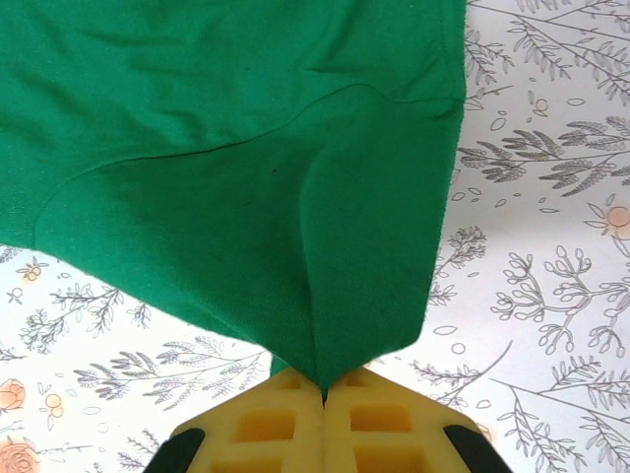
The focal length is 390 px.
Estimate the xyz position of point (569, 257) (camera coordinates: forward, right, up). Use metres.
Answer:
(0.190, 0.126, -0.011)

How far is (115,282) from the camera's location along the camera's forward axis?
20.4 cm

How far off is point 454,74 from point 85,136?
19.9 cm

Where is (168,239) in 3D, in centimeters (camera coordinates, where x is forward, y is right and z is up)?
(19.0, -7.4, -0.2)

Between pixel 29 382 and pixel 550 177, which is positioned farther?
pixel 29 382

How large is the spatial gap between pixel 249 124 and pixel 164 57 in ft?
0.193

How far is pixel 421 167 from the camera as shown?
0.192 meters

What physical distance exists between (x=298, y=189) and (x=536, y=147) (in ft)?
0.403

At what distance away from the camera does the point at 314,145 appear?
19.9 cm

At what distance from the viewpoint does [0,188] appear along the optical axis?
0.210 metres

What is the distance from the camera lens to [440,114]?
0.196 m

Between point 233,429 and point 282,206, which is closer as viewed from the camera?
point 233,429

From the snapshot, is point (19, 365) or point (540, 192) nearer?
point (540, 192)

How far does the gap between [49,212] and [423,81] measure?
0.212 meters

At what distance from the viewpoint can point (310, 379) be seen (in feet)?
0.268

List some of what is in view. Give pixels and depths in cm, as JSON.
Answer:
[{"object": "t-shirt", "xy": [218, 148], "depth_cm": 20.4}]

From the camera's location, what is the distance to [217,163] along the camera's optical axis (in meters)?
0.203

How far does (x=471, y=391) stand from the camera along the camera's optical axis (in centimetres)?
19.3
